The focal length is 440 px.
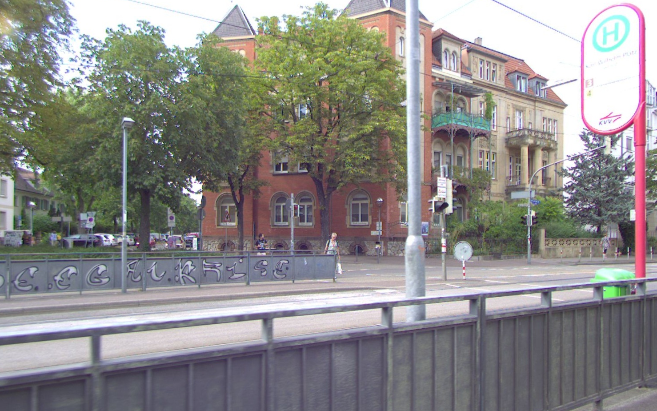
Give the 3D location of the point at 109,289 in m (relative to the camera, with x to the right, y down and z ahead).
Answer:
(-5.23, 1.91, 10.04)

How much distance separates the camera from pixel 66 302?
7844mm

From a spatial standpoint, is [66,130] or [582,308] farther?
[66,130]

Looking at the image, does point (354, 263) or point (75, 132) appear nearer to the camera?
point (75, 132)

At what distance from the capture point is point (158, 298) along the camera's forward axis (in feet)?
28.9

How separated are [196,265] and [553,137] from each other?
1663 inches

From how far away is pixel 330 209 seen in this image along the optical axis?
1302 inches

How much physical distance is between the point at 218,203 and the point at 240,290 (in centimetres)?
2677

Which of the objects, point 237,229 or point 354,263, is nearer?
point 354,263

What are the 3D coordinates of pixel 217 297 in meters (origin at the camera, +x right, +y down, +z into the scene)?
(-2.44, 1.93, 9.36)

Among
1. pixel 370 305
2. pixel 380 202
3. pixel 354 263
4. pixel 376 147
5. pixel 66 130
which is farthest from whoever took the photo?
pixel 380 202

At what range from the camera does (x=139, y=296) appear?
866 centimetres

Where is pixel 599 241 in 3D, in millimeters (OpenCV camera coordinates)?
(20385, 2655, 34521)

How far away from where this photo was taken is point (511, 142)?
130ft

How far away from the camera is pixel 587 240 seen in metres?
35.6

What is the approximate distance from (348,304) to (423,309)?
59.2 inches

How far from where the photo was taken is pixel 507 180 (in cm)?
3999

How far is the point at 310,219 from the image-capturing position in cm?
3379

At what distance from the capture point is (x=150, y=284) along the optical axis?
1122 centimetres

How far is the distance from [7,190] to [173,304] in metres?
44.8

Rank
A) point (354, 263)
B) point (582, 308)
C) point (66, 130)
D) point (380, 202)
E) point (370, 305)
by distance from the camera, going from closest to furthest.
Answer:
point (582, 308)
point (370, 305)
point (66, 130)
point (354, 263)
point (380, 202)

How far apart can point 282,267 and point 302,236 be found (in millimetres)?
21071

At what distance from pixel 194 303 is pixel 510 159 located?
3748cm
